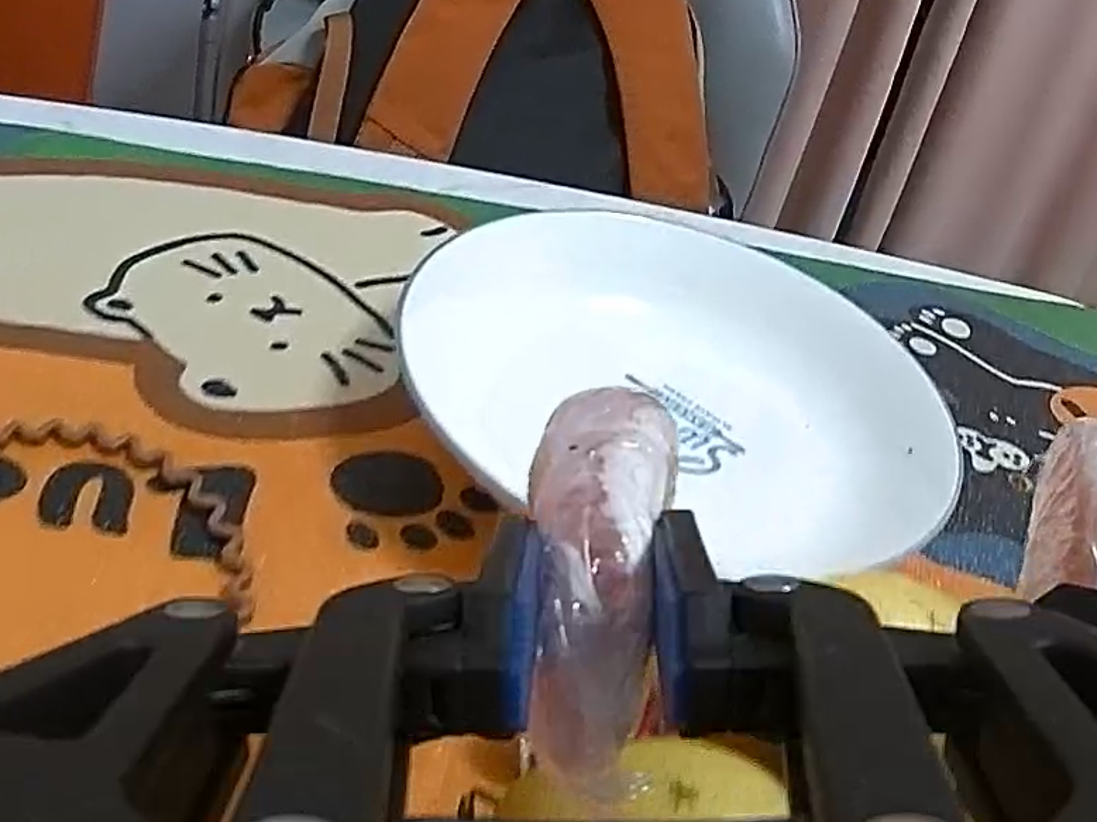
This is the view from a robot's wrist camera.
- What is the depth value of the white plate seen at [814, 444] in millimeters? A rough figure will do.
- 405 mm
